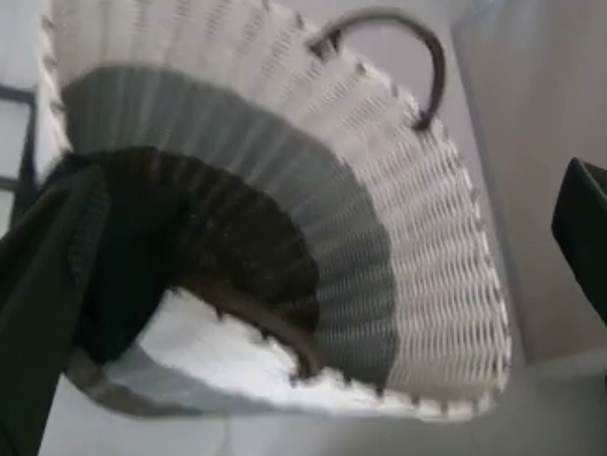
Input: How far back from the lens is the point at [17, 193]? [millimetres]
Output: About 844 mm from the camera.
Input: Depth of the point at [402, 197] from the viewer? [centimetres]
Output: 69.0 cm.
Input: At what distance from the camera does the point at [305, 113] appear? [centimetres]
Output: Roughly 69.2 cm from the viewpoint.
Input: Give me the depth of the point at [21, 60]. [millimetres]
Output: 914 mm.
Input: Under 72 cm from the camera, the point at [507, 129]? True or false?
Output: False.
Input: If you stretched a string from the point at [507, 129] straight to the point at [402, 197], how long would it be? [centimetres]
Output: Just about 68.7 cm.
